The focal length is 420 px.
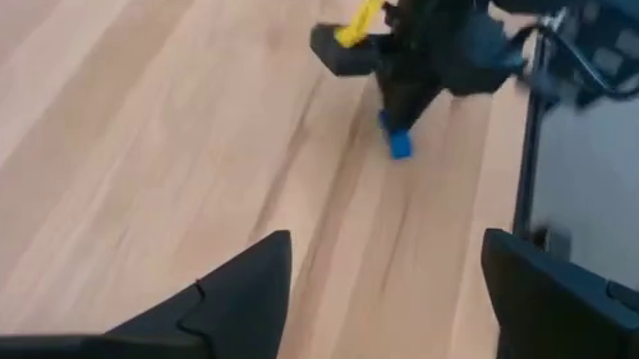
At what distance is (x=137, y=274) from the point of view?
0.314 meters

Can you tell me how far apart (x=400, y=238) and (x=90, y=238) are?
247 millimetres

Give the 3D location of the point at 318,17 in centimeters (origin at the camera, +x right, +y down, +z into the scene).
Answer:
(0.0, -17.3, 44.0)

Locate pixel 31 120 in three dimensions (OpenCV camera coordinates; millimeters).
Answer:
(-224, -46, 339)

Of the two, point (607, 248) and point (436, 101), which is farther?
point (607, 248)

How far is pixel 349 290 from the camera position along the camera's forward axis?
342 millimetres

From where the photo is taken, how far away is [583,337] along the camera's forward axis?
65mm

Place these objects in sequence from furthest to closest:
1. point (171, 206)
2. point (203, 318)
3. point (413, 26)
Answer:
point (171, 206)
point (413, 26)
point (203, 318)

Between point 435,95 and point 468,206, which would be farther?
point 468,206

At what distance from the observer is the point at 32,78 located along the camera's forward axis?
13.83 inches

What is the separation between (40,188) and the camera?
32.2 centimetres

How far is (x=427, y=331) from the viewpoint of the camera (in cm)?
34.4

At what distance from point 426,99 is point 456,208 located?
0.374 ft

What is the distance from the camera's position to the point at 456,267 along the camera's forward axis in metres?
0.370

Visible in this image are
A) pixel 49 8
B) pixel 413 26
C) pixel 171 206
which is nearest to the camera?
pixel 413 26

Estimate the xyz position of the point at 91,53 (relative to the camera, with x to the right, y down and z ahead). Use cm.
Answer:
(-19.5, -10.9, 37.0)

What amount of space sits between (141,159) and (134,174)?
14 millimetres

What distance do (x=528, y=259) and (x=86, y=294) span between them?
12.18 inches

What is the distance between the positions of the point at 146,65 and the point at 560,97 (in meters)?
0.454

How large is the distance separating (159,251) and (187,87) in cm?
14.7

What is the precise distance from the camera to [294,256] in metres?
0.344

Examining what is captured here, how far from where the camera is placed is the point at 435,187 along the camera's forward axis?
1.298 feet
